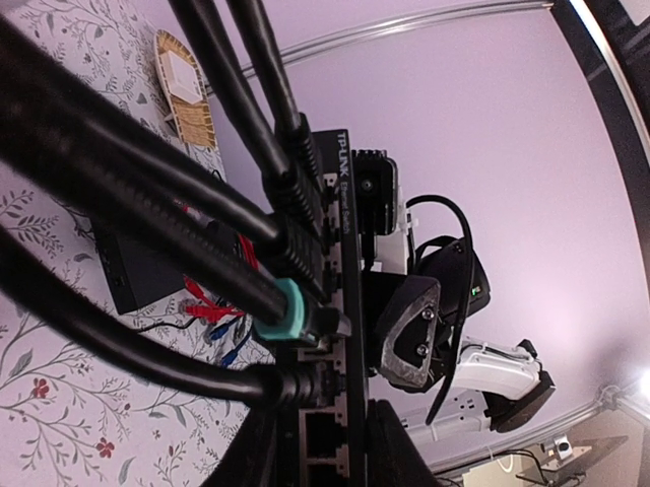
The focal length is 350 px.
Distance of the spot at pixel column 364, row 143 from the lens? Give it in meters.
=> ~0.729 meters
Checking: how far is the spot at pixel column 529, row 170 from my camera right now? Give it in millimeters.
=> ~682 millimeters
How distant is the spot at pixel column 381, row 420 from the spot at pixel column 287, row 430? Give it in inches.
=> ~0.9 inches
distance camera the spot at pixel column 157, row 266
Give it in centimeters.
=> ~33.2 centimeters
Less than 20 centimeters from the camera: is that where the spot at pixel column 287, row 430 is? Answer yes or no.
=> Yes
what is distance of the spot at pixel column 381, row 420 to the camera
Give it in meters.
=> ~0.075 meters
